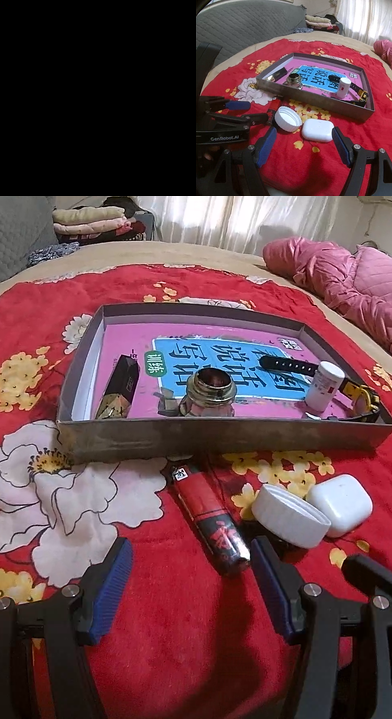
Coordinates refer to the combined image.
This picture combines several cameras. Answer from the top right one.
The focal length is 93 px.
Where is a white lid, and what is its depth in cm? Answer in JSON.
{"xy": [287, 118], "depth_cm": 15.6}
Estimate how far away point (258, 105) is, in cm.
20.4
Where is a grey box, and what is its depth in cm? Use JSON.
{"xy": [314, 99], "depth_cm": 19.4}
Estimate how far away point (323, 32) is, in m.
1.196
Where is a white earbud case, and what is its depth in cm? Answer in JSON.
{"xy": [318, 130], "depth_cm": 15.7}
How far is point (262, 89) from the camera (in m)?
0.239
